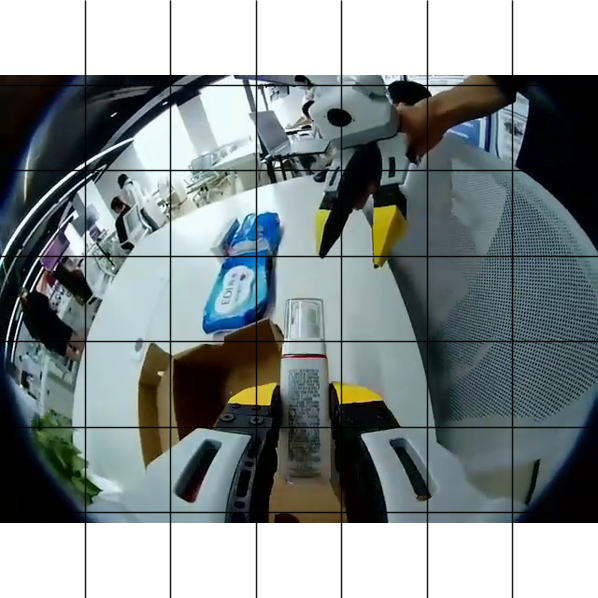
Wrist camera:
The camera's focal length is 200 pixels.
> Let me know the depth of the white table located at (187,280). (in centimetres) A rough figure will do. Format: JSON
{"result_cm": 45}
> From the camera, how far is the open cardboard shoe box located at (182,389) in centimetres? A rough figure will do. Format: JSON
{"result_cm": 20}
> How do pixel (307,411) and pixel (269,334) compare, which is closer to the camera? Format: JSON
{"result": "pixel (307,411)"}
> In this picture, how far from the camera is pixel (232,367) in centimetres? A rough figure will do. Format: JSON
{"result_cm": 27}
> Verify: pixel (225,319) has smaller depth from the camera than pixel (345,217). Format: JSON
{"result": false}
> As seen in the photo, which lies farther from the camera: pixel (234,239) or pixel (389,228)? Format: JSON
{"result": "pixel (234,239)"}
